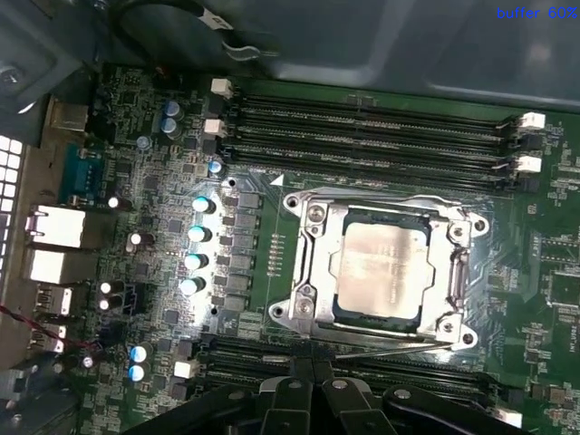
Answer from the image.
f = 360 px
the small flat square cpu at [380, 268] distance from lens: 17.4 cm.
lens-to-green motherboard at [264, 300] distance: 18.4 cm.
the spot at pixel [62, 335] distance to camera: 17.2 cm.
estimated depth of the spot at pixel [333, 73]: 18.5 cm.
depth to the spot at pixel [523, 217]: 18.1 cm.
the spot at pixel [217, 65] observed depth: 18.6 cm.
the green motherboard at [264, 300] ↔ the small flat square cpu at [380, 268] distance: 6.0 cm.
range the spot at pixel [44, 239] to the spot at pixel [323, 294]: 13.1 cm.
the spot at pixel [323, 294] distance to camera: 17.6 cm.
